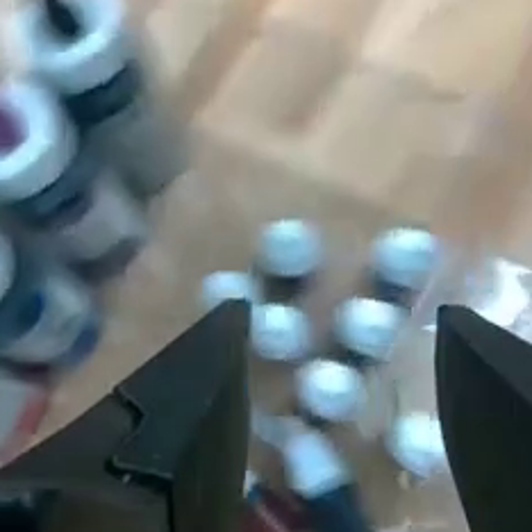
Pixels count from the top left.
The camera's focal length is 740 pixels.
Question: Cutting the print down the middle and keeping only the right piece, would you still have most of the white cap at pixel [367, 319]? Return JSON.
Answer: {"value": "yes"}

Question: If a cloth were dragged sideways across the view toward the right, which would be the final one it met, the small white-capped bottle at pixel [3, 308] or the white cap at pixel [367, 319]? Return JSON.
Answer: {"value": "the white cap"}

